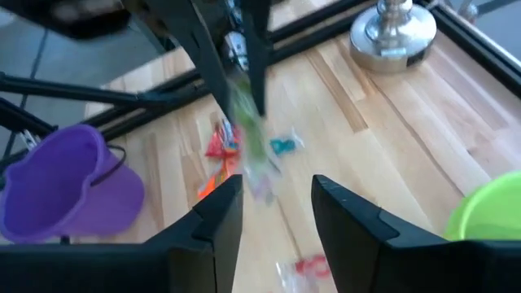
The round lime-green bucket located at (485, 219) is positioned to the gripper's right.
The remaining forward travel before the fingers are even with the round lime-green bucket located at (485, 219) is 5.4 inches.
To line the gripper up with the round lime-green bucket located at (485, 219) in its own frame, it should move 9.1 inches to the right and 4.6 inches down.
